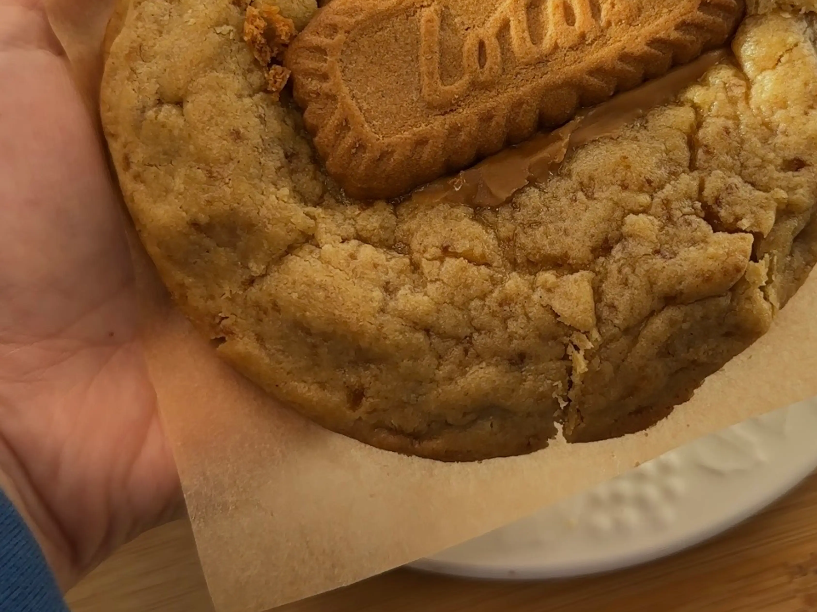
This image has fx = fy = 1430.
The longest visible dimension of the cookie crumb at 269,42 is 12 millimetres.
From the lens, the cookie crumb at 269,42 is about 201 millimetres away.
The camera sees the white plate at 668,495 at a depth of 222 millimetres.
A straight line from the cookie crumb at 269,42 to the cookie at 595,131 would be 47 millimetres long.
